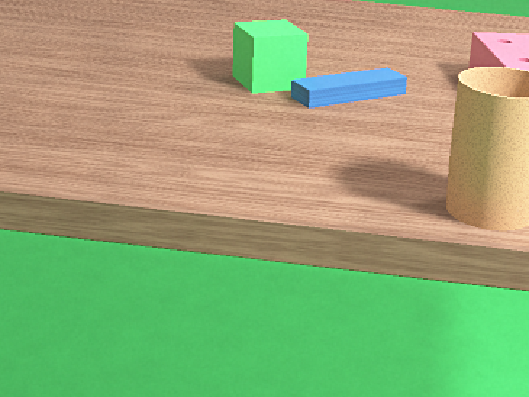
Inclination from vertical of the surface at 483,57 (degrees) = 1
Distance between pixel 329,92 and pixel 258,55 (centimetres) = 7
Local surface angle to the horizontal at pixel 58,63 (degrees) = 0
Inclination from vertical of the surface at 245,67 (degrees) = 0
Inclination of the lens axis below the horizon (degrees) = 26
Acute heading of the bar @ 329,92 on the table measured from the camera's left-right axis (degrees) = 28
